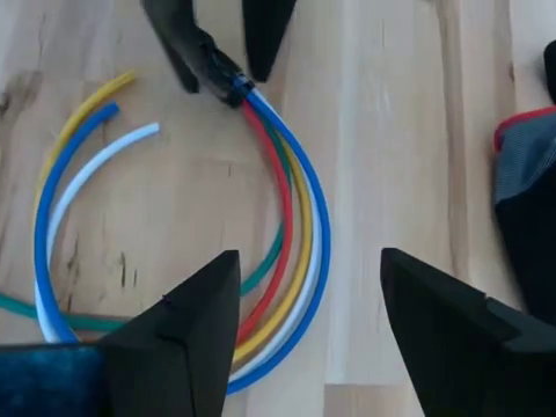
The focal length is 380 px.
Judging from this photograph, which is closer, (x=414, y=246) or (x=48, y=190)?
(x=48, y=190)

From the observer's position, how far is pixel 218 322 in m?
0.079

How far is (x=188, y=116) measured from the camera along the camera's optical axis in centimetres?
19.7

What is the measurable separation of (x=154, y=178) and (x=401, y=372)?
16.1cm

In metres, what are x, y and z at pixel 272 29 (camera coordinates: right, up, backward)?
(-0.003, 0.087, -0.181)

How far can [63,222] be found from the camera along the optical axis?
171mm

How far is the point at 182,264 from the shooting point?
0.591 ft

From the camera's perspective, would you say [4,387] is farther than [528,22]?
No

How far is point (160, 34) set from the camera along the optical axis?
0.533 feet

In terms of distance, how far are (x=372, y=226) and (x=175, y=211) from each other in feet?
0.352

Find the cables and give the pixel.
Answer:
[289, 220]

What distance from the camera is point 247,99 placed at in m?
0.204

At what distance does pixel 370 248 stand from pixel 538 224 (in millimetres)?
101

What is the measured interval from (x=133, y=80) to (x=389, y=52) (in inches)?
6.18

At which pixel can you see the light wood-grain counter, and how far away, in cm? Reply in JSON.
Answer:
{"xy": [399, 138], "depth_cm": 22.8}

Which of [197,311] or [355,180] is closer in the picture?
[197,311]

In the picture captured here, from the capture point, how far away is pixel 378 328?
0.198 meters

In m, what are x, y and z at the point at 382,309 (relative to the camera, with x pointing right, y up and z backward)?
(0.056, -0.054, -0.201)

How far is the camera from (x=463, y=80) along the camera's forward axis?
249 millimetres
